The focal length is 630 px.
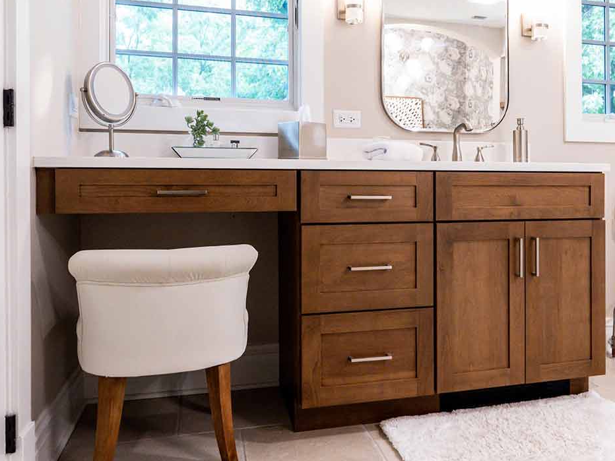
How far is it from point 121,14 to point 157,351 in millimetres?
1437

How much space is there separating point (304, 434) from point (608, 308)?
1629 millimetres

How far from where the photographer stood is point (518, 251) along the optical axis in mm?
2088

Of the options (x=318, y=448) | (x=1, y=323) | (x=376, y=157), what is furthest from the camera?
(x=376, y=157)

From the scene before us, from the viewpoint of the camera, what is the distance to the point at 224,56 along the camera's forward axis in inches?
103

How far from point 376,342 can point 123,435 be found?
2.78ft

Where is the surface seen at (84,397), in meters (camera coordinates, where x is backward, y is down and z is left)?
(-2.53, 0.59, 0.76)

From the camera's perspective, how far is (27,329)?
173 centimetres

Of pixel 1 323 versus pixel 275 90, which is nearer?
pixel 1 323

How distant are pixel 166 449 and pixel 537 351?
1.23m

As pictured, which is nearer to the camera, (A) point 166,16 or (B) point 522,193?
(B) point 522,193

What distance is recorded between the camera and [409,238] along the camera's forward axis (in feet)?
6.67

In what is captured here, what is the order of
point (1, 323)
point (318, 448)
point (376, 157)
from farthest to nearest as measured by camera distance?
point (376, 157)
point (318, 448)
point (1, 323)

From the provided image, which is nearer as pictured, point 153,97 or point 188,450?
point 188,450

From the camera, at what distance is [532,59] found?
2.70 m

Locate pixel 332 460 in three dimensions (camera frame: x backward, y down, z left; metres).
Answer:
(-1.91, 0.67, -0.09)

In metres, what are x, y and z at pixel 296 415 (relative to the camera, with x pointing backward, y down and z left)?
(-2.11, 0.59, 0.02)

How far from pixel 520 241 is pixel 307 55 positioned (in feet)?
3.74

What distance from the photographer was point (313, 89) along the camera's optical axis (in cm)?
255

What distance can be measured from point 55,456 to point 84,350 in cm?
46

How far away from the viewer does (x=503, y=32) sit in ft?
8.74

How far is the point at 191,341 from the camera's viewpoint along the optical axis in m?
1.77

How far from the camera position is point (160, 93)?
102 inches
